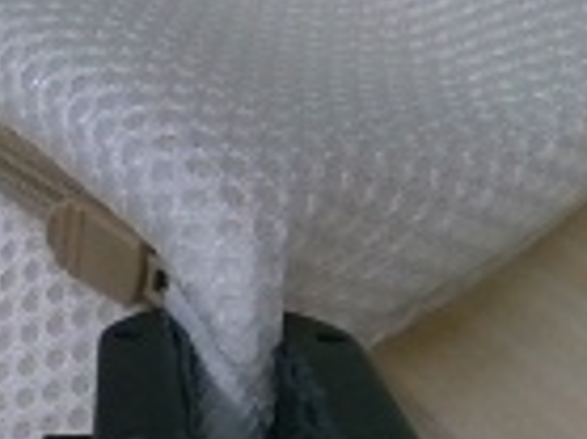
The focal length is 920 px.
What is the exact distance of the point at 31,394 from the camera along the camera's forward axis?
0.370 feet

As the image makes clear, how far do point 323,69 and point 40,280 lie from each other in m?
0.050

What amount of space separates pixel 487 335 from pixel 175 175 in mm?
52

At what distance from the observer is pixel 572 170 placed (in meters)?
0.129

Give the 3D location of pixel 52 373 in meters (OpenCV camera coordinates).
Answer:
(-0.031, 0.020, 0.115)

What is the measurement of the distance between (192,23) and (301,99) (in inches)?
1.17

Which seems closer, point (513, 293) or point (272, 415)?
point (272, 415)

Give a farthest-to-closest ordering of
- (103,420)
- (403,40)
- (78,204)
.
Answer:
(403,40) → (78,204) → (103,420)

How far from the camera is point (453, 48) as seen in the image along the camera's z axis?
147 millimetres

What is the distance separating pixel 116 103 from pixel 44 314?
0.030 metres

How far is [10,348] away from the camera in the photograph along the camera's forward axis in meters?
0.119

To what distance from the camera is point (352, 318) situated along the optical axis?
0.113 meters

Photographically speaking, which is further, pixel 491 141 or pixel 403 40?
pixel 403 40

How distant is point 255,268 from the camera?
0.322 ft

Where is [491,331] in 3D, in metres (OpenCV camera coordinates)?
(0.026, 0.015, 0.129)

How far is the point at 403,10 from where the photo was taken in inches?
6.24

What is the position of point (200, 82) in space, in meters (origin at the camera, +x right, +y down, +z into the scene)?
(-0.013, -0.018, 0.123)

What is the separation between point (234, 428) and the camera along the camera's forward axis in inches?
3.61

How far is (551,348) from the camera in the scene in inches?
5.32

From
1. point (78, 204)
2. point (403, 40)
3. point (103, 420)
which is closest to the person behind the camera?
point (103, 420)

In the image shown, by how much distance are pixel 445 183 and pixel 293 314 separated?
0.027 metres
